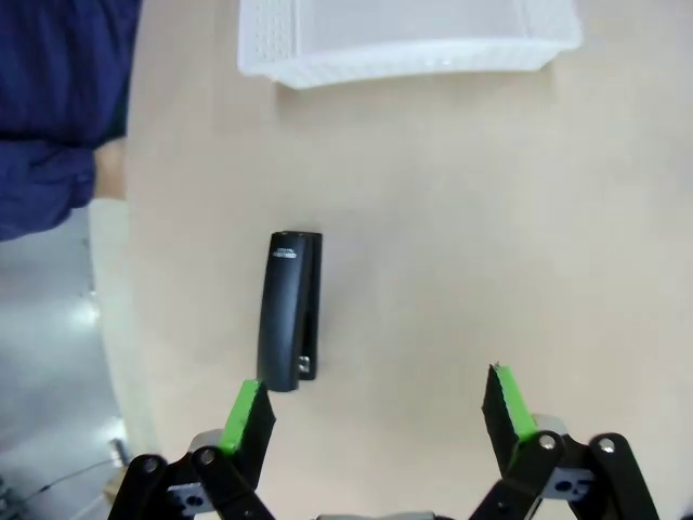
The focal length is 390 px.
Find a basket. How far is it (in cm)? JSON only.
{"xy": [325, 60], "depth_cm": 21.6}
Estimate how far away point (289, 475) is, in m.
0.34
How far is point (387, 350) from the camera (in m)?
0.30
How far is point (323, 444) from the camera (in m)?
0.33
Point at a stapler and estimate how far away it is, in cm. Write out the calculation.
Location: (290, 308)
Endpoints: (286, 392), (292, 231)
Size in pixels = sqrt((292 - 286)^2 + (392 - 231)^2) = 161 px
Actual size: about 11.3 cm
Distance from the camera = focal length * actual size / size in pixels = 390 * 11.3 / 161 = 27.4 cm
